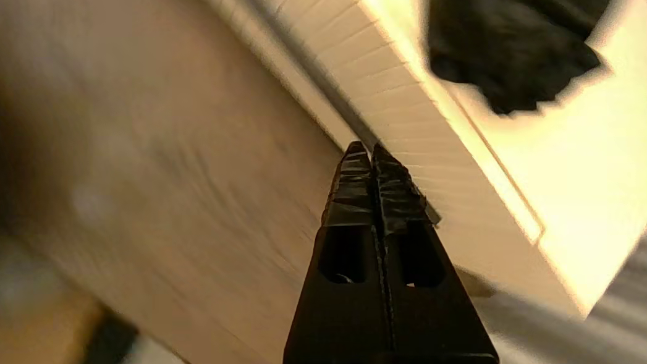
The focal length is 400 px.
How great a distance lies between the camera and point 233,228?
72.0cm

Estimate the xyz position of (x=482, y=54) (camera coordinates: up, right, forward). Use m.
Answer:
(0.097, 0.121, 0.299)

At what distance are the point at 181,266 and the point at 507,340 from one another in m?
0.637

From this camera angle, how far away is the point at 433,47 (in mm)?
316

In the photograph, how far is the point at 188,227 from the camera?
0.693 meters

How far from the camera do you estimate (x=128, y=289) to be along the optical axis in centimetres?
65.7

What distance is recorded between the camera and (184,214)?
692 mm

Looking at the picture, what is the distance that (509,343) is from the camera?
0.763m

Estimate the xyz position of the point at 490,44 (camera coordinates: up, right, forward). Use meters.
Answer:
(0.102, 0.125, 0.291)

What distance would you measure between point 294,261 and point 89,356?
1.183ft

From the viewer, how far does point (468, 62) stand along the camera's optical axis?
309 millimetres

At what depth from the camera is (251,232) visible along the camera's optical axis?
0.732 metres

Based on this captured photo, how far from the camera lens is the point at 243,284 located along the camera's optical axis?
723 millimetres

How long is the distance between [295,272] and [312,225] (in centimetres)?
9.4

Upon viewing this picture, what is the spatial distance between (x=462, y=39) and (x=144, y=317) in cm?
63.8

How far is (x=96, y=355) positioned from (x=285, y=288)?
320 mm

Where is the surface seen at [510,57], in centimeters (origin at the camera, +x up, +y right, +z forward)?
(9.3, 14.0, 29.2)
